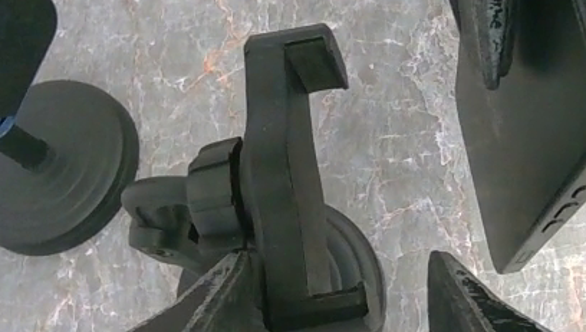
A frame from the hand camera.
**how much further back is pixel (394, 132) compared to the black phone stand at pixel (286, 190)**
Depth difference is 8.5 in.

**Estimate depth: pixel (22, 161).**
Roughly 14.9 in.

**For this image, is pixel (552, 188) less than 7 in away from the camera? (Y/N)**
Y

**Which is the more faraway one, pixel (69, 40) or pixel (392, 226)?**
Pixel (69, 40) is the farther one.

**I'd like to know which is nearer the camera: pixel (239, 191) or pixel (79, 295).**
Pixel (239, 191) is nearer.

